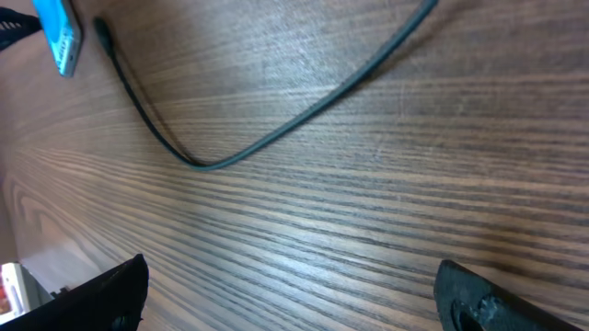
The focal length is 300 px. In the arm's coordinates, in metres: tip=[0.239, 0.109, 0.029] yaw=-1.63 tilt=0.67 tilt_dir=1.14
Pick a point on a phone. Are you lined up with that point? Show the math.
Phone: at (64, 26)
Spot straight below the gripper: (351, 229)
Gap right in the picture: about -0.284 m
Gap up in the picture: about 0.121 m
Picture right, in the arm's axes = (cos(yaw), sin(yaw)) = (cos(-1.63), sin(-1.63)) = (-0.059, -0.998)
Picture up, in the arm's axes = (-sin(yaw), cos(yaw)) = (0.998, -0.059)
Move = gap right * picture right + gap up * picture up = -0.284 * (-0.059, -0.998) + 0.121 * (0.998, -0.059) = (0.138, 0.276) m
New position = tip + move = (0.239, 0.109) + (0.138, 0.276) = (0.377, 0.385) m
Length of the move = sqrt(0.138^2 + 0.276^2) = 0.309 m
Lined up (within 0.02 m)? 0.309 >= 0.02, so no
